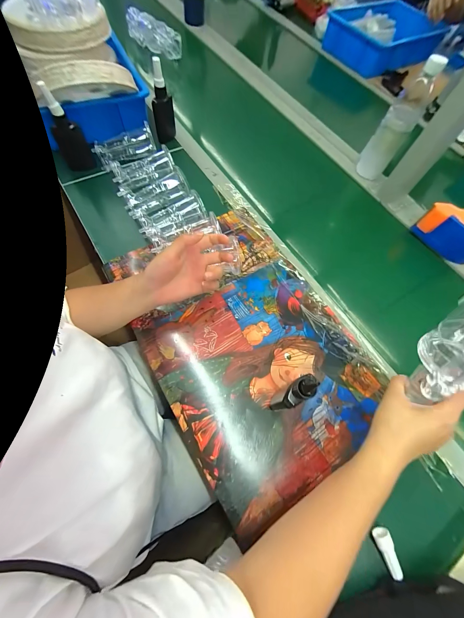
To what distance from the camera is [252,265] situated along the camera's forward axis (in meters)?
0.499

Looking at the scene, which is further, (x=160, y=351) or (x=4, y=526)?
(x=160, y=351)

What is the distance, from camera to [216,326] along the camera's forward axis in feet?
1.440

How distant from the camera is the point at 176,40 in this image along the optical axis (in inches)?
29.56

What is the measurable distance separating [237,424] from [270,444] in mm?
56

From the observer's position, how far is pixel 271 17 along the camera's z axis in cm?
107.7

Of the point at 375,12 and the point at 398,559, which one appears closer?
the point at 398,559

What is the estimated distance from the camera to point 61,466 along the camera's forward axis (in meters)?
0.216

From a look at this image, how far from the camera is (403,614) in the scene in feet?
0.929

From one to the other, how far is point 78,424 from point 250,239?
0.434m

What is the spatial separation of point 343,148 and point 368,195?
0.151m

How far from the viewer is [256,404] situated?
39.2cm

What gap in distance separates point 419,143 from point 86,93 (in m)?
0.695

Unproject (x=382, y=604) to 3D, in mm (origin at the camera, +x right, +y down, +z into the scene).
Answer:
(178, 352, 293)

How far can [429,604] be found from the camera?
29.4 centimetres

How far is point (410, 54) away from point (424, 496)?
1.302m

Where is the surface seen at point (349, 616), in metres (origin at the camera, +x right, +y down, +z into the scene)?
(0.134, 0.352, 0.282)

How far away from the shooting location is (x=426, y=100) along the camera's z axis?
773 mm

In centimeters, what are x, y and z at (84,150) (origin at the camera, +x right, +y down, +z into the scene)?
(-32.4, -35.0, 54.3)

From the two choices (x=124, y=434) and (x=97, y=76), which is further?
(x=97, y=76)

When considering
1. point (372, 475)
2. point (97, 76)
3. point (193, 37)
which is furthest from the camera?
point (193, 37)

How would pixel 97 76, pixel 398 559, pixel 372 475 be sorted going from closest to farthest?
pixel 372 475 → pixel 398 559 → pixel 97 76

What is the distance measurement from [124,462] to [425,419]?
341mm
